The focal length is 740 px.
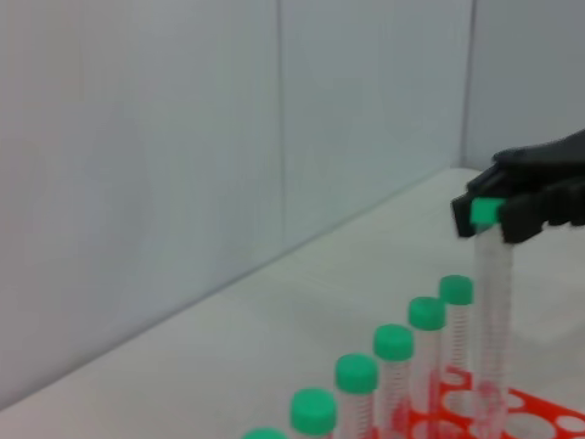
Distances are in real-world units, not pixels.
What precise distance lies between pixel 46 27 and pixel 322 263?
1.177ft

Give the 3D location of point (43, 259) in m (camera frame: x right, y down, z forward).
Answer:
(-0.176, 0.028, 0.523)

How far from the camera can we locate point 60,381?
1.813ft

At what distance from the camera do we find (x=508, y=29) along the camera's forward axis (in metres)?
0.912

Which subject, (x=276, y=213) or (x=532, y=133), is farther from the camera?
(x=532, y=133)

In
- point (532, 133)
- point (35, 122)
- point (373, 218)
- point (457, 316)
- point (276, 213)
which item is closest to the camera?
point (457, 316)

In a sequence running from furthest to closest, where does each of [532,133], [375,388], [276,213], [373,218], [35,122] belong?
[532,133] > [373,218] > [276,213] > [35,122] > [375,388]

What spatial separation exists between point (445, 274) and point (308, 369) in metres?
0.207

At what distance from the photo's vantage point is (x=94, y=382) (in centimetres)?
55.1

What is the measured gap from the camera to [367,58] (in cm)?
77.2

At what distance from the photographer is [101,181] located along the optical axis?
0.544 metres

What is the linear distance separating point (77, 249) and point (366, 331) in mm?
241

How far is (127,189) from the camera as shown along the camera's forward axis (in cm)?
56.5

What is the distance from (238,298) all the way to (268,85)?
0.193 m

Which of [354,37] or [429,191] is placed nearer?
[354,37]

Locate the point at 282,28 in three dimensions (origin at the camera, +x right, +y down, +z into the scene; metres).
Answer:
(-0.009, -0.169, 0.654)

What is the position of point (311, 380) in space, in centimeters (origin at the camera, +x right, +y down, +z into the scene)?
(1.4, 12.0, 55.3)

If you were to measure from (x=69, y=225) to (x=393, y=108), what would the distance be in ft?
1.410

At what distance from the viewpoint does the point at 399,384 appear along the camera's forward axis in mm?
390

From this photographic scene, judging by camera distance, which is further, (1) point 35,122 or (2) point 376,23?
(2) point 376,23

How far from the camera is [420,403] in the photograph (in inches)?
16.65

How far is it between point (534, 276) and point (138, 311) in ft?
1.210

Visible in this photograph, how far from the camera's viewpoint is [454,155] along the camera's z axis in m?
0.988
